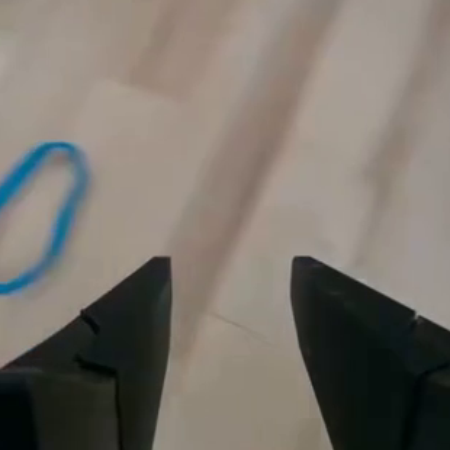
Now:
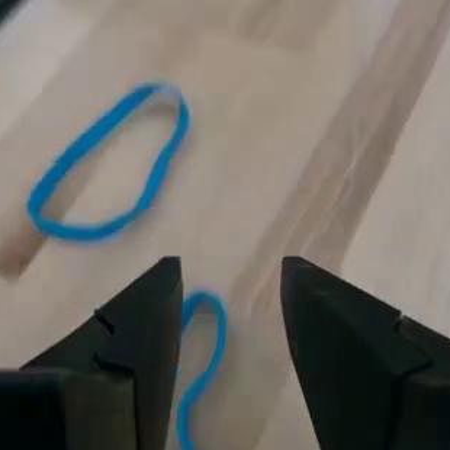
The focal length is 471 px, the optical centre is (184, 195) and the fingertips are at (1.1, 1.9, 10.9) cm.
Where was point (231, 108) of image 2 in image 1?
[122, 159]
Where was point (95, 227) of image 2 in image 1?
[11, 278]
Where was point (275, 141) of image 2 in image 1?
[160, 190]
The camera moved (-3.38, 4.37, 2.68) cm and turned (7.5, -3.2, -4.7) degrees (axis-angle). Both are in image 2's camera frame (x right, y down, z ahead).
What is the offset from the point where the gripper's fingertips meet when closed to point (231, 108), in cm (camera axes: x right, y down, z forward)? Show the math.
In image 1: (122, 159)
Lens distortion: small
Corrected for the turn = (122, 159) rotated by (-7.5, 3.2, 4.7) degrees = (149, 217)
Disparity in y = 217 - 108 = 109 px
Pixels from centre = 217 - 195 = 22 px
Depth = (focal length * move down - pixels from centre * move ahead) / disparity = (471 * 4.37 - 22 * 2.68) / 109 = (2058.27 - 58.96) / 109 = 1999.31 / 109 = 18.3 cm
Right of the camera = (x - centre x) * depth / focal length = (231 - 184) * 18.3 / 471 = 1.8 cm
Down from the camera = (y - centre y) * depth / focal length = (108 - 195) * 18.3 / 471 = -3.4 cm
From the fingertips = (right, down, depth) - fingertips = (1.8, -3.4, 18.3) - (1.1, 1.9, 10.9) = (0.7, -5.3, 7.4) cm
If I closed now, would that point be between the fingertips? no
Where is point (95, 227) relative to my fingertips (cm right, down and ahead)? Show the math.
In image 1: (11, 278)
Lens distortion: small
Corrected for the turn = (11, 278) rotated by (-7.5, 3.2, 4.7) degrees = (27, 327)
Disparity in y = 327 - 227 = 100 px
Pixels from centre = 327 - 195 = 132 px
Depth = (focal length * move down - pixels from centre * move ahead) / disparity = (471 * 4.37 - 132 * 2.68) / 100 = (2058.27 - 353.76) / 100 = 1704.51 / 100 = 17.0 cm
Right of the camera = (x - centre x) * depth / focal length = (95 - 184) * 17.0 / 471 = -3.2 cm
Down from the camera = (y - centre y) * depth / focal length = (227 - 195) * 17.0 / 471 = 1.2 cm
From the fingertips = (right, down, depth) - fingertips = (-3.2, 1.2, 17.0) - (1.1, 1.9, 10.9) = (-4.3, -0.7, 6.1) cm
If I closed now, would that point be between the fingertips? no
